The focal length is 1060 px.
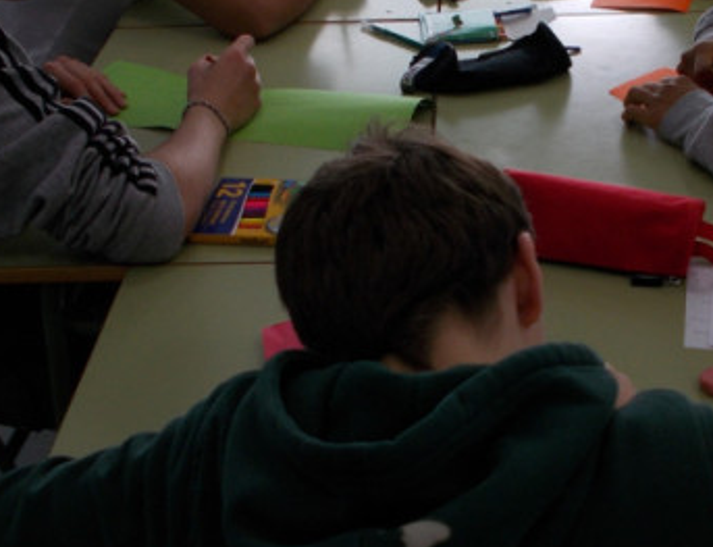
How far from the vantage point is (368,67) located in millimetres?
1848

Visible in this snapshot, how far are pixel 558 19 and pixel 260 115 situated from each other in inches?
25.1

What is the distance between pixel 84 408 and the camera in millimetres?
1160

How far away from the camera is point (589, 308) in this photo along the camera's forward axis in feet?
4.13

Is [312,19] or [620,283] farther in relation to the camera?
[312,19]

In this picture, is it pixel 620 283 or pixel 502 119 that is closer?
pixel 620 283

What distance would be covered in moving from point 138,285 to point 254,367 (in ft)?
0.81

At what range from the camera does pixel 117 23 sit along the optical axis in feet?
7.02

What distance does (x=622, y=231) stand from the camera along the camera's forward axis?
130 centimetres

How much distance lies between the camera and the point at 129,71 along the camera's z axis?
72.8 inches

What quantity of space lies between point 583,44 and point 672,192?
1.70ft

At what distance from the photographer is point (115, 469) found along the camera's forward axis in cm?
87

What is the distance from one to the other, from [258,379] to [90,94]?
1.11 m

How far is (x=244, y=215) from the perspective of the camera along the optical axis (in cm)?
146

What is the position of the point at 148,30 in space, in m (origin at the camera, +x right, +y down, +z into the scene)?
(-0.40, -0.47, 2.05)

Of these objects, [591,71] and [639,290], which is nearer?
[639,290]

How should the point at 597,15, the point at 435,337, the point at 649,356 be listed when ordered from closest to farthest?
1. the point at 435,337
2. the point at 649,356
3. the point at 597,15

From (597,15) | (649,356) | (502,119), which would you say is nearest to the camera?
(649,356)

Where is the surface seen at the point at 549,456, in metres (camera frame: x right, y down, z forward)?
(0.12, 0.11, 0.65)

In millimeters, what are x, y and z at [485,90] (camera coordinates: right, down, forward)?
(213, -302, 1730)

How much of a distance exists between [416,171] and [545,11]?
4.17 ft

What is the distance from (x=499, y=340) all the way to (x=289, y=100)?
1.00m

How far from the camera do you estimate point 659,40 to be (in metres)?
1.87
